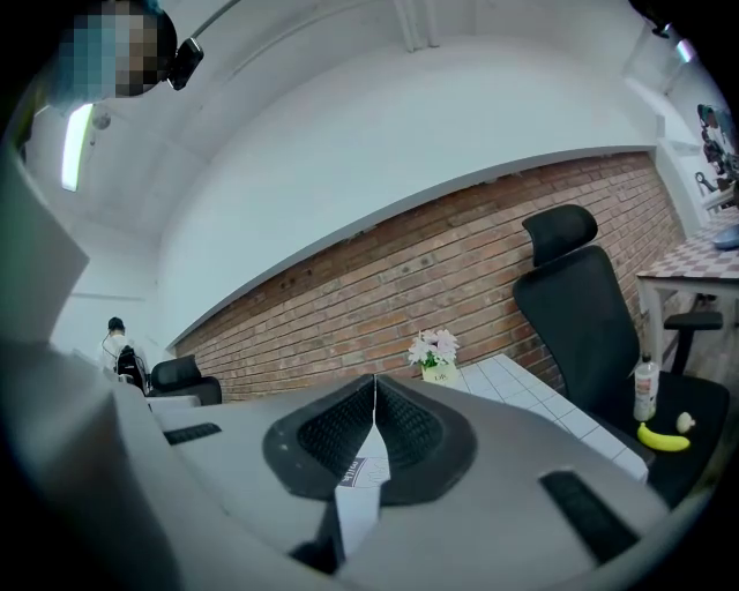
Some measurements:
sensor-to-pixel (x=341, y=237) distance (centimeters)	74.7
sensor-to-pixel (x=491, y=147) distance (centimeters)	50.8
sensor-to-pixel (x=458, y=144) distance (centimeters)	54.8
